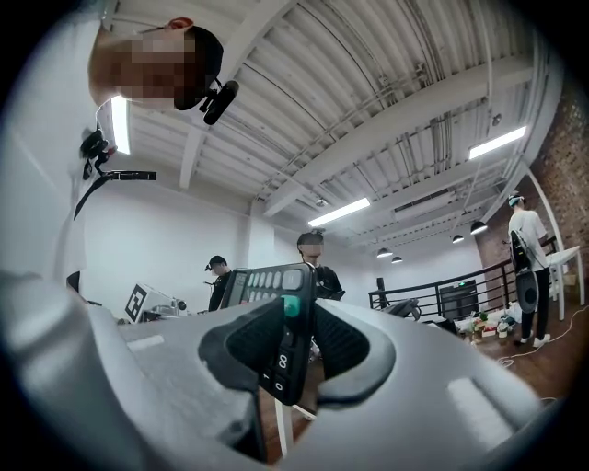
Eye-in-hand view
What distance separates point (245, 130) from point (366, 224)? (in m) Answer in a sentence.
Point (245, 130) and point (366, 224) are 4.01 m apart.
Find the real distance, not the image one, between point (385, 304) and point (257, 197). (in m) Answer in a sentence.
distance from point (385, 304) to point (257, 197) is roughly 4.34 m
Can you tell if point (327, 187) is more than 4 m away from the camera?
nope
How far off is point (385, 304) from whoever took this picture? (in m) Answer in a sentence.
Point (385, 304) lies at roughly 3.28 m from the camera.
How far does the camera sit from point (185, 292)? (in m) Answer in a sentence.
Looking through the camera, point (185, 292) is about 1.74 m away.
